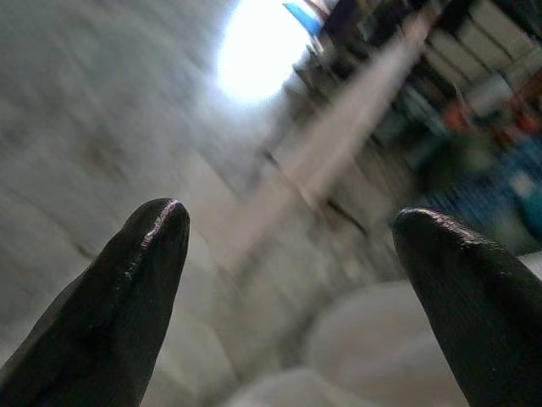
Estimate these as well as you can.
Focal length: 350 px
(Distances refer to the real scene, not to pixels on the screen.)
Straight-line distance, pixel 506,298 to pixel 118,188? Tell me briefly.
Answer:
Going straight from pixel 506,298 to pixel 118,188 covers 98.9 cm.
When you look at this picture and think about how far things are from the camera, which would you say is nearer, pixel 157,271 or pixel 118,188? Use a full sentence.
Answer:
Of the two, pixel 157,271 and pixel 118,188, the one nearest the camera is pixel 157,271.
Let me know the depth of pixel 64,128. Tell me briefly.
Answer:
Looking through the camera, pixel 64,128 is about 93.4 cm away.
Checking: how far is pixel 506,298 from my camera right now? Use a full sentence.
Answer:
In this image, the depth of pixel 506,298 is roughly 6.2 cm.
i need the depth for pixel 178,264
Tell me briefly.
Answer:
The picture puts pixel 178,264 at a depth of 9.4 cm.
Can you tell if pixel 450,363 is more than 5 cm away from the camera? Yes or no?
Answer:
yes
